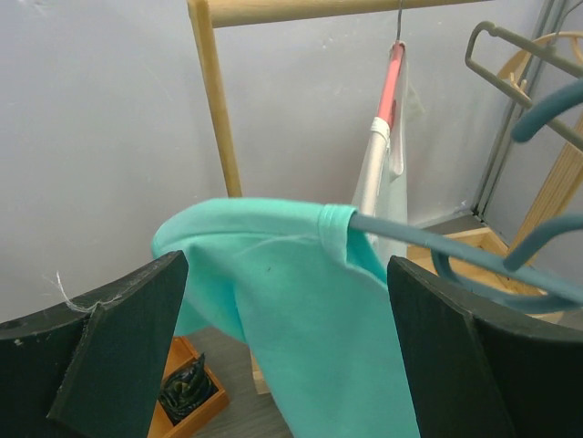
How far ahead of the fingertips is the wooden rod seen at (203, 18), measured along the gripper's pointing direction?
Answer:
23.7 centimetres
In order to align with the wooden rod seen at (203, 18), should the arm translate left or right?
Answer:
left
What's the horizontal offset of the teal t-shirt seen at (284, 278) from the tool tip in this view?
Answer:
left 0.2 centimetres
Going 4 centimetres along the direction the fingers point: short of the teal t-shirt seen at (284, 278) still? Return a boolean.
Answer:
false
